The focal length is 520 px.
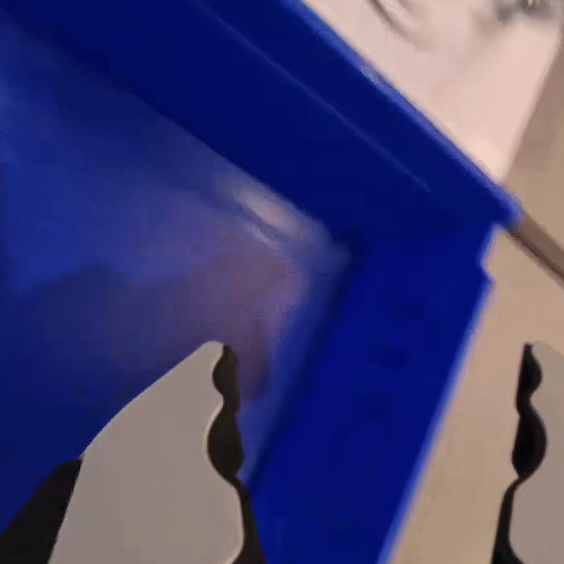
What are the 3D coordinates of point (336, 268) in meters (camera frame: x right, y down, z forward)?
(0.033, -0.005, 0.289)

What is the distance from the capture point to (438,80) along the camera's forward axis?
327 millimetres

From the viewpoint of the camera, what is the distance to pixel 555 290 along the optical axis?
1.153 feet

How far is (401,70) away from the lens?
317 millimetres

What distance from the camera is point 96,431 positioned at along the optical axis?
9.33 inches

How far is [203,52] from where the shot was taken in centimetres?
21.9

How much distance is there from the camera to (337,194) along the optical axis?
25.8 cm

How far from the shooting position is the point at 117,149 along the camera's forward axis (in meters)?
0.258

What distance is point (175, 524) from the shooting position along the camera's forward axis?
0.077 meters

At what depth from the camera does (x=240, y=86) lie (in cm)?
22.5
